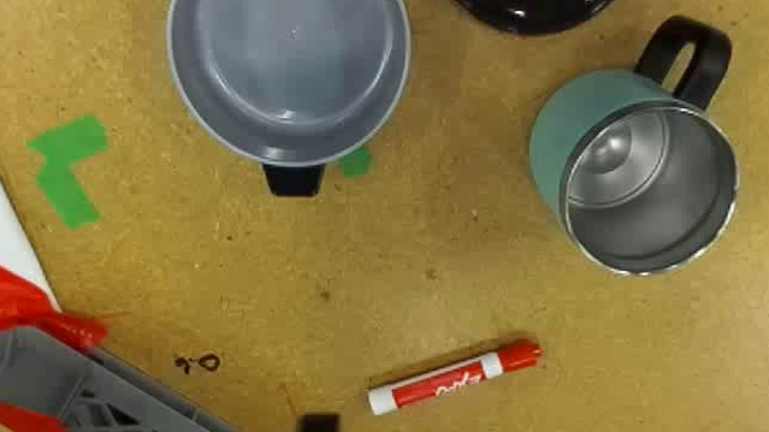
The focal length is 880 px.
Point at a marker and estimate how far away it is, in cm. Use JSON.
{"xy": [514, 357], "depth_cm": 59.4}
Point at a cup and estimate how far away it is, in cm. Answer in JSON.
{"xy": [632, 159], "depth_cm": 53.0}
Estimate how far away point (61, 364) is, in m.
0.574
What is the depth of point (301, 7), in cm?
50.1
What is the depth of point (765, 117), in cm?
54.1
